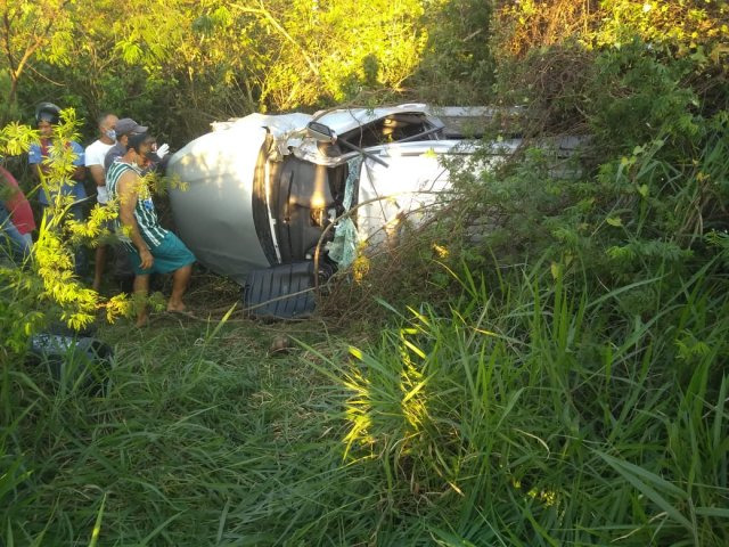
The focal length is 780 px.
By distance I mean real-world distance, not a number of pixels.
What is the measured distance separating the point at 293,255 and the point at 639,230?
3.08 m

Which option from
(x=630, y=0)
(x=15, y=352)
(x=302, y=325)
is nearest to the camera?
(x=15, y=352)

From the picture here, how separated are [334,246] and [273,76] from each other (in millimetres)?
4063

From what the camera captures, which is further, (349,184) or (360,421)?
(349,184)

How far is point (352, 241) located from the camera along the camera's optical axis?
5688 millimetres

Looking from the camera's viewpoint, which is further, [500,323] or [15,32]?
[15,32]

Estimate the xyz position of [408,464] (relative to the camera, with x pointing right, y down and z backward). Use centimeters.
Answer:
(19, 83, -338)

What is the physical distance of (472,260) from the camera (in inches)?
179

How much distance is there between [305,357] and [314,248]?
152 cm

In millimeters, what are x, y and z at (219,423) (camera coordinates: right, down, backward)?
(-750, 774, -4023)

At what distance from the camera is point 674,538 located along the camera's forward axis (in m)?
2.78

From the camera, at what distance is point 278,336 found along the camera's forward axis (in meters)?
5.22

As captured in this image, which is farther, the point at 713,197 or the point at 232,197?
the point at 232,197

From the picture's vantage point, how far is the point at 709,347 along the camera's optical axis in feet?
10.5

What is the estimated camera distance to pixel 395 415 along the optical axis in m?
3.38

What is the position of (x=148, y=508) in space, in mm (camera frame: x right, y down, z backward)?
(-925, 1008, -3338)

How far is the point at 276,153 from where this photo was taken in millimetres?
6207

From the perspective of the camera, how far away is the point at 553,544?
2771mm

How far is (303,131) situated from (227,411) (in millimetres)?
2785

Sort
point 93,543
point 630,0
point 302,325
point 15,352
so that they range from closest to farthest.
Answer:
point 93,543 < point 15,352 < point 630,0 < point 302,325

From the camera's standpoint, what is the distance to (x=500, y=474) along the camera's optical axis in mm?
3152

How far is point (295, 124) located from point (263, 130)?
1.55ft

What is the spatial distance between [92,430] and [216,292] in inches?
130
